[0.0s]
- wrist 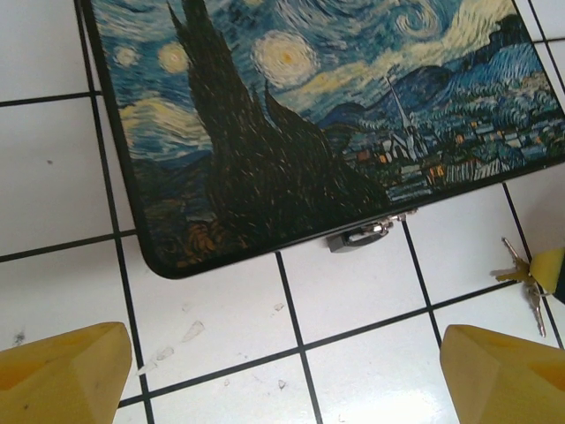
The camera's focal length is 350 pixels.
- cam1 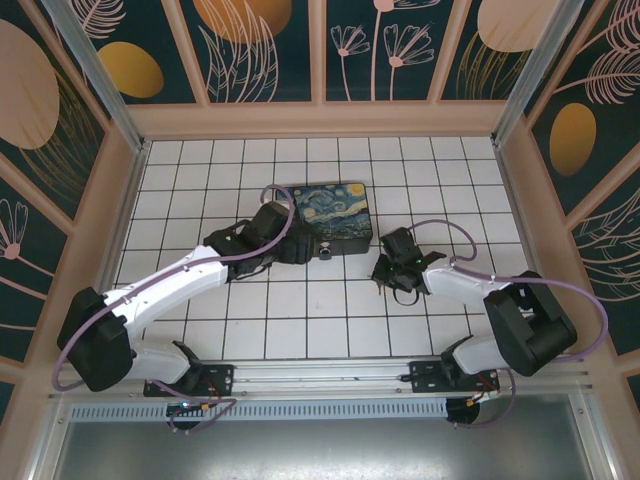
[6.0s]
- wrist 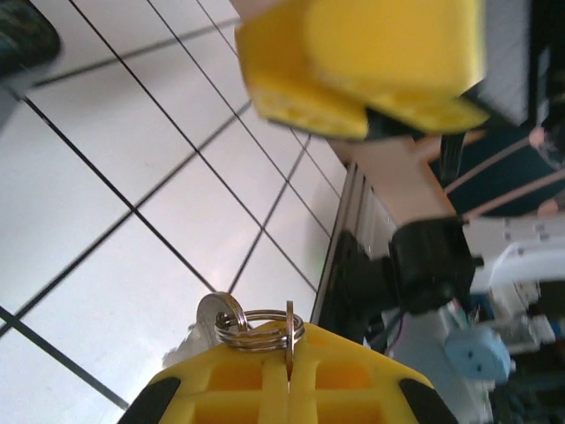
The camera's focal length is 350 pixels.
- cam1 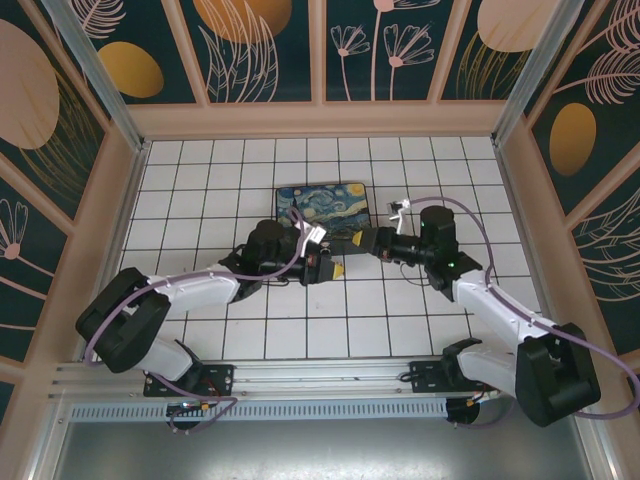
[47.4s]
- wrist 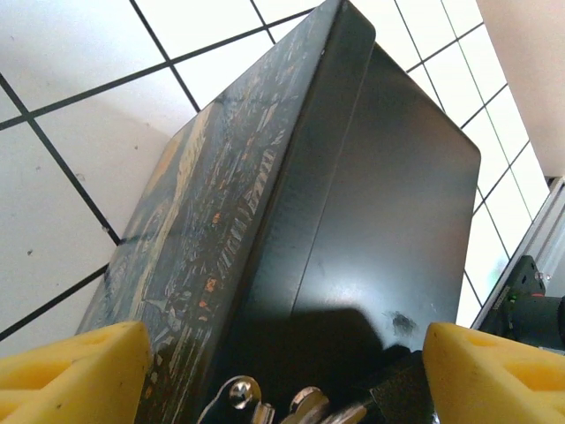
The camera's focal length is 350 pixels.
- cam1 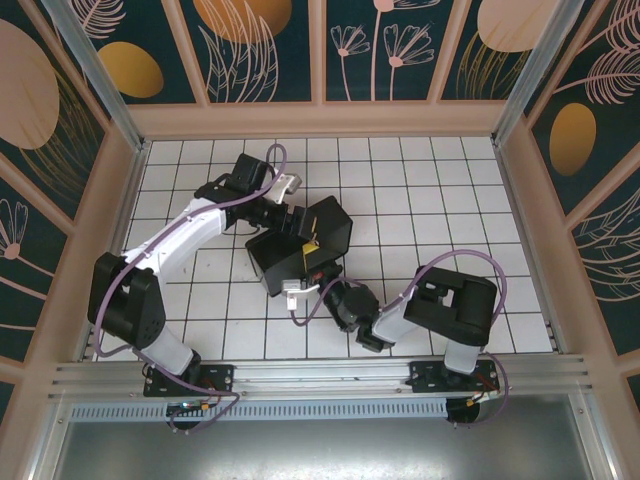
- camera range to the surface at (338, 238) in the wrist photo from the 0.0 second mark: 22.7 cm.
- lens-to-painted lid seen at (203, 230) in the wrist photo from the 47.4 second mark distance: 11.1 cm.
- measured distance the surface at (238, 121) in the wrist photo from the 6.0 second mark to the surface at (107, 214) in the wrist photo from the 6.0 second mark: 21.4 cm.
